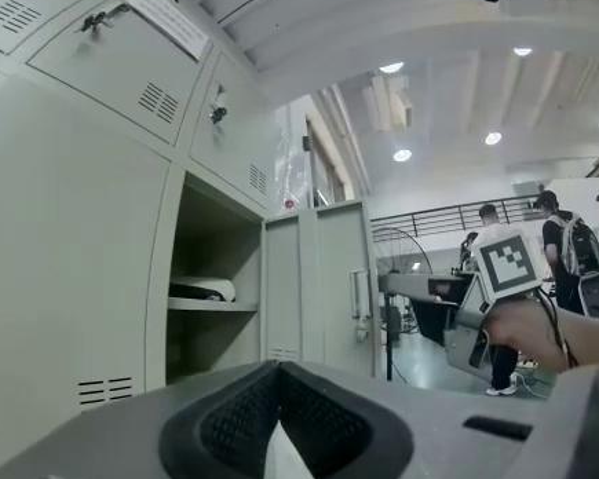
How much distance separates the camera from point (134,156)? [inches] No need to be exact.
About 9 in
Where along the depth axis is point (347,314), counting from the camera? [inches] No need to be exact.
About 16 in
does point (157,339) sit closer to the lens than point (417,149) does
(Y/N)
Y
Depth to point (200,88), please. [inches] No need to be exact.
About 15 in
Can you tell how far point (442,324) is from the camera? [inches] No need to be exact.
About 9 in
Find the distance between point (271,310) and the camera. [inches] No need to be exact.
About 18 in
